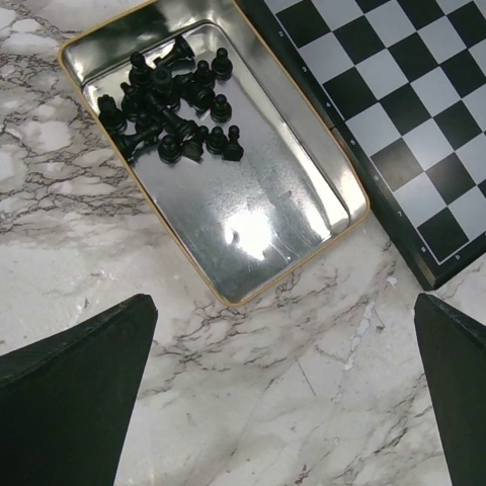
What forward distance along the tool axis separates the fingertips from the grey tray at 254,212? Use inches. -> I'd say 5.7in.
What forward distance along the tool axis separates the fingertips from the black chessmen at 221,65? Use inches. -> I'd say 8.8in.
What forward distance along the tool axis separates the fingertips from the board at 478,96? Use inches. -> I'd say 9.4in.
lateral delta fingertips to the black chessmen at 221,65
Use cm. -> 5.2cm left, more or less.
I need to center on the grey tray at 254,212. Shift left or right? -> The answer is left.
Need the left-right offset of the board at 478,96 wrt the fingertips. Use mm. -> 150mm right.
